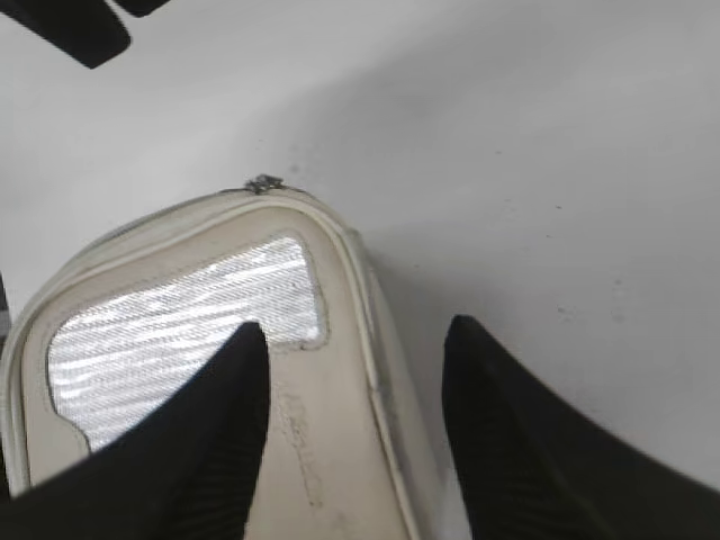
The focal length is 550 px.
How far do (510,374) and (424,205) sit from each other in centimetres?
25.6

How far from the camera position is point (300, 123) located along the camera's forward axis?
36.7 cm

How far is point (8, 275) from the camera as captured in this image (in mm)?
388

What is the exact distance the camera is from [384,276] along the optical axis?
1.121ft

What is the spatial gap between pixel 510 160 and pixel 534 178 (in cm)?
1.9

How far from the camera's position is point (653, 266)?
1.038 feet

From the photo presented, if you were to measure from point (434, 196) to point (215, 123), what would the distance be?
0.158 metres

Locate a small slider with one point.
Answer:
(264, 183)

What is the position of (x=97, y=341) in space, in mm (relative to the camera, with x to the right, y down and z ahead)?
(-105, 37, 221)

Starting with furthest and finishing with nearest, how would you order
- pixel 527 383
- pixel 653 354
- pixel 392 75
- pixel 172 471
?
pixel 392 75 > pixel 653 354 > pixel 527 383 > pixel 172 471

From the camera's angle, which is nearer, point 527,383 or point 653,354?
point 527,383

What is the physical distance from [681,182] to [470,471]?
11.20 inches

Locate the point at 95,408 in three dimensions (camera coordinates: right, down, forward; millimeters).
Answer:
(-105, 62, 218)

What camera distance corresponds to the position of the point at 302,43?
375 millimetres

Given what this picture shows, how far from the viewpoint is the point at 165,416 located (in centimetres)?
8.2

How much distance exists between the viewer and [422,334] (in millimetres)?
332

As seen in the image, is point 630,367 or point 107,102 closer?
point 630,367

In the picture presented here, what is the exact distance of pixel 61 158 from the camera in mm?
394
